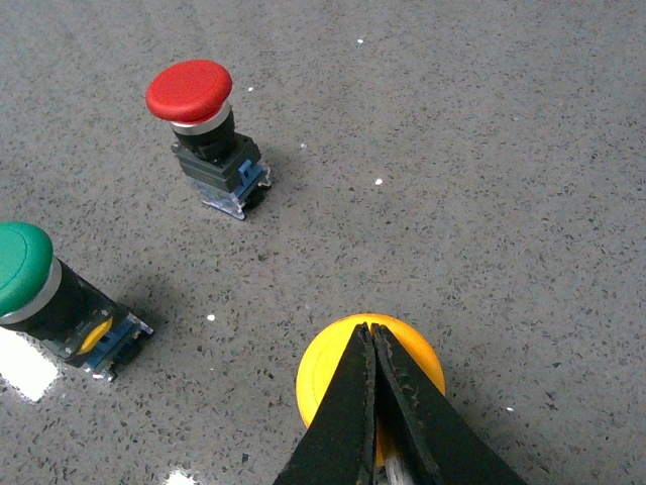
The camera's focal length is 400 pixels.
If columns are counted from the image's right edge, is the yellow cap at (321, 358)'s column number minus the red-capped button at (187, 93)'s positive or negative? negative
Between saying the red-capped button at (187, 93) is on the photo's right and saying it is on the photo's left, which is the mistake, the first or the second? the first
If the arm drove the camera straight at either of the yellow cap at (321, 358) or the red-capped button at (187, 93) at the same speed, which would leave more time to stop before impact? the red-capped button
